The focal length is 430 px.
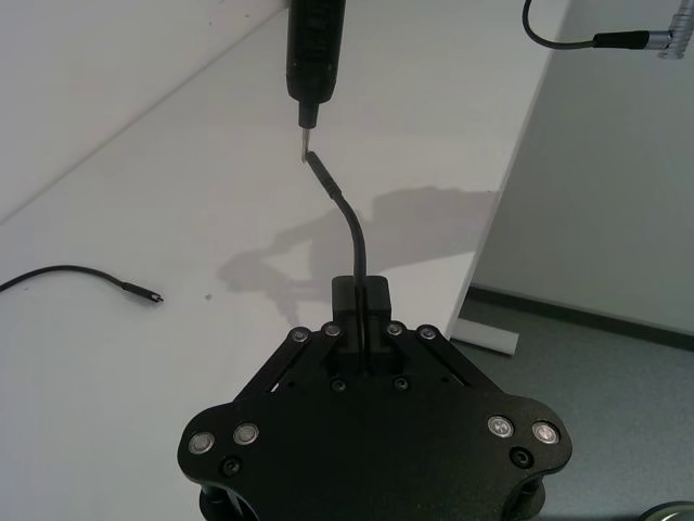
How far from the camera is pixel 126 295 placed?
0.338m

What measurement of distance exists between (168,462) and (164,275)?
0.513 feet

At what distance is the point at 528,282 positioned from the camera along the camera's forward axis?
3.578 feet

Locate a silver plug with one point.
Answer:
(606,40)

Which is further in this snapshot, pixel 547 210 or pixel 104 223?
pixel 547 210

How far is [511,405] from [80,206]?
1.553 ft

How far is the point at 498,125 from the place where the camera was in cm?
40.6

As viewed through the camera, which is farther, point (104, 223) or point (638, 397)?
point (638, 397)

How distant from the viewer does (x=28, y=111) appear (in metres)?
0.478

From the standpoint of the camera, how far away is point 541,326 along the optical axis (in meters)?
1.119

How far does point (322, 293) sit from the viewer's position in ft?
1.000

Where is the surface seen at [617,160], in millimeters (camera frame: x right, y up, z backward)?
(515, 194, -801)

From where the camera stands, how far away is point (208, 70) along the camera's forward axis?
661 millimetres

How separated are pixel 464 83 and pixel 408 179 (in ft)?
0.592

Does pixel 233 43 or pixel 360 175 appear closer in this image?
pixel 360 175

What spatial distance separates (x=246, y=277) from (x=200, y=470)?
0.243 meters

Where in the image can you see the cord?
(356, 233)

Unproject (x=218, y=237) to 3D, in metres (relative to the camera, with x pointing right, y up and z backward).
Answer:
(-0.110, 0.022, -0.369)

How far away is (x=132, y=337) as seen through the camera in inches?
12.10
